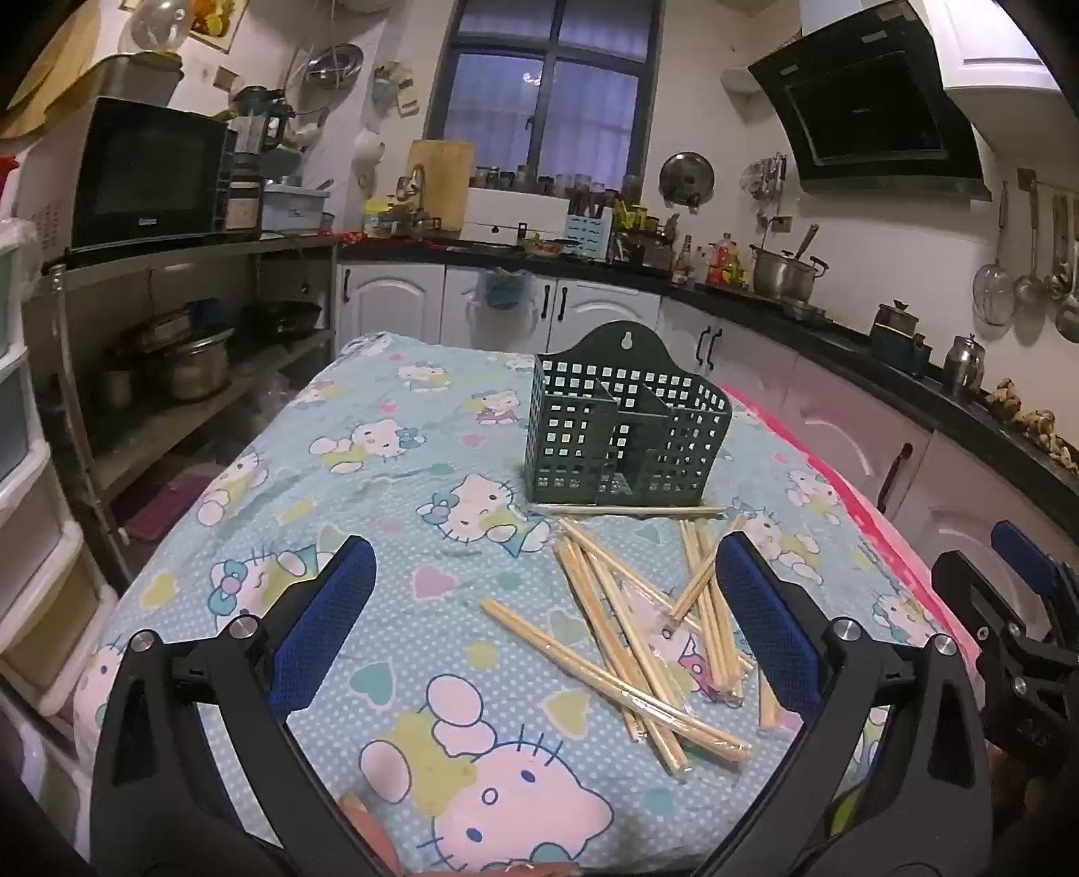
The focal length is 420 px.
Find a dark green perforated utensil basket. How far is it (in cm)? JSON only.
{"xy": [624, 428], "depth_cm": 35.2}
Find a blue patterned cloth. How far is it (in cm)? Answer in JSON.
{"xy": [481, 756], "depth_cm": 15.6}
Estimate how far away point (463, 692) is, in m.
0.19
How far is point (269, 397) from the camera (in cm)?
101.7
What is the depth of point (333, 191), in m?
1.42
